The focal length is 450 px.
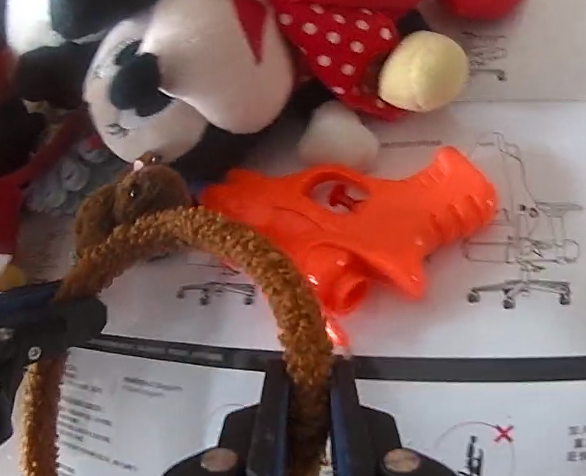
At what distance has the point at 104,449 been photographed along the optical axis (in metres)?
0.18

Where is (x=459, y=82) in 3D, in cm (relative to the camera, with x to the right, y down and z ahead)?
(6.6, -6.4, 16.4)

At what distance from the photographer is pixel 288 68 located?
0.572 feet

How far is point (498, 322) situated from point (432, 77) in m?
0.10

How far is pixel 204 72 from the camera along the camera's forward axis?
16.2 cm

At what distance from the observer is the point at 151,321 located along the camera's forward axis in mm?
201

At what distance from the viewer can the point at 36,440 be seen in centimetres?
12.9

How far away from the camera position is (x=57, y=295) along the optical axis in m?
0.15

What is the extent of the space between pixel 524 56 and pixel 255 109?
0.14 metres

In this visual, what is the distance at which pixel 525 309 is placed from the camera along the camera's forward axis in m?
0.15

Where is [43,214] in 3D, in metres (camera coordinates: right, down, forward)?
(-0.174, -0.018, 0.275)

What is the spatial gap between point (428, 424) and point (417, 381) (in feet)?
0.05

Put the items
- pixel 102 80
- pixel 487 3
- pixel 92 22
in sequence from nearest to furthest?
pixel 92 22 → pixel 102 80 → pixel 487 3

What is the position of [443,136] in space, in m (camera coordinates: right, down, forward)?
(0.068, -0.047, 0.192)

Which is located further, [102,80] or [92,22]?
[102,80]

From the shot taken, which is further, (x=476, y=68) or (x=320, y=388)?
(x=476, y=68)

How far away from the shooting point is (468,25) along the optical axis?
21.9cm

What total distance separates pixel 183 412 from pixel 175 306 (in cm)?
4.9

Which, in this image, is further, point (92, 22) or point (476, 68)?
point (476, 68)

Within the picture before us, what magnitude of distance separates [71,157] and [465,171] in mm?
222

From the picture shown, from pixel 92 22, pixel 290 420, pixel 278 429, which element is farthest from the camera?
pixel 92 22

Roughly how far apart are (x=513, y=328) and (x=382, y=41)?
0.12 m

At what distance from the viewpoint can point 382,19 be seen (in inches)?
6.60
